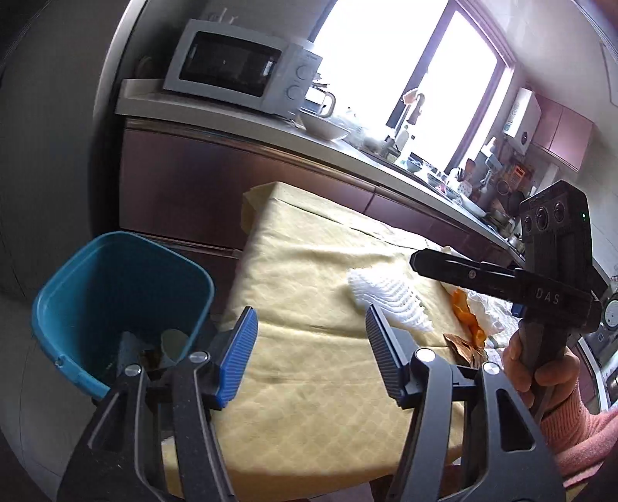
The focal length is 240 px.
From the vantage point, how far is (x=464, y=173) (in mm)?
1428

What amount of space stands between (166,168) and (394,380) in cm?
60.8

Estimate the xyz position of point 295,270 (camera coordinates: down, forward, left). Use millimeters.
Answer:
(22, 259, 18)

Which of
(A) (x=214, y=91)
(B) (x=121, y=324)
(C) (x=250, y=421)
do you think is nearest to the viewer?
(C) (x=250, y=421)

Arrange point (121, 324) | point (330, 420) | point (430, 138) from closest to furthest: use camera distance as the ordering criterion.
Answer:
point (330, 420) → point (121, 324) → point (430, 138)

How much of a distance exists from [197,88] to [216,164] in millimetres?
297

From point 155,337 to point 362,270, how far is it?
335 millimetres

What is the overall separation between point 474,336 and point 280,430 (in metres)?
0.32

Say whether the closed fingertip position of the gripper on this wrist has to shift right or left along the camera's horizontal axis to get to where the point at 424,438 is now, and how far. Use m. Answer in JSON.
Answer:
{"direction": "right", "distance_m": 0.029}

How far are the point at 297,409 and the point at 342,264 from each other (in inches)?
7.81

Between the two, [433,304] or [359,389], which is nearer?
[359,389]

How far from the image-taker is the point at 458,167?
1.55 metres

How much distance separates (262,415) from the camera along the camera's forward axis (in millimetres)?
124

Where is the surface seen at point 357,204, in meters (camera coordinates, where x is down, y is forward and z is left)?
(-0.140, 0.706, -0.138)

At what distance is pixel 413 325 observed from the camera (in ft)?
0.82

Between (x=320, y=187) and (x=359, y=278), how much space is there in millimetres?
418

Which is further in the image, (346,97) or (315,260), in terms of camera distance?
(346,97)

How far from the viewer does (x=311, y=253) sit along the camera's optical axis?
29.6cm

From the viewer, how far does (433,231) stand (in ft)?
2.94

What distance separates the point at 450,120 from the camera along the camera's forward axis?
1347 millimetres

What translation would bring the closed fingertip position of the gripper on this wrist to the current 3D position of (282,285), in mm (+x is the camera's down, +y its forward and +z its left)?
(0, 101, 29)

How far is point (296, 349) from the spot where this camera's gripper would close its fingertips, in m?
0.07

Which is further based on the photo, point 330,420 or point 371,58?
point 371,58

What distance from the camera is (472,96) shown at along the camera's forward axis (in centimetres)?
122.8

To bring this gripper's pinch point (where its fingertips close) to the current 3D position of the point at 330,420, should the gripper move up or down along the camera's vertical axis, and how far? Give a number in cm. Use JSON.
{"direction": "down", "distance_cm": 8.7}

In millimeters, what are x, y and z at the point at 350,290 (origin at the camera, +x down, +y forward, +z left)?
(46, 271, -45)

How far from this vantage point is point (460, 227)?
95.1 cm
